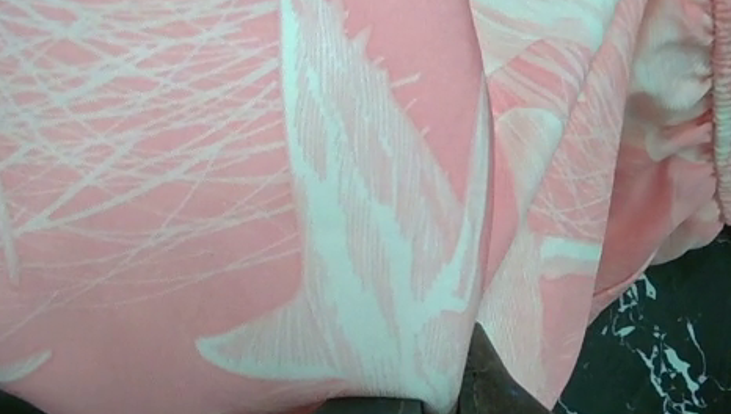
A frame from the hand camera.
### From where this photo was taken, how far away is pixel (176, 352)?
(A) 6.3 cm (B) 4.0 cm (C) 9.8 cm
(C) 9.8 cm

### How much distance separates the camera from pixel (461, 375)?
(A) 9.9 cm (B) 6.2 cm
(A) 9.9 cm

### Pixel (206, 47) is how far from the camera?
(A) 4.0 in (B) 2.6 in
(A) 4.0 in

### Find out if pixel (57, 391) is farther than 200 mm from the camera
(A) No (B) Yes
(A) No

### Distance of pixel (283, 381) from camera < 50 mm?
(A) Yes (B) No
(B) No

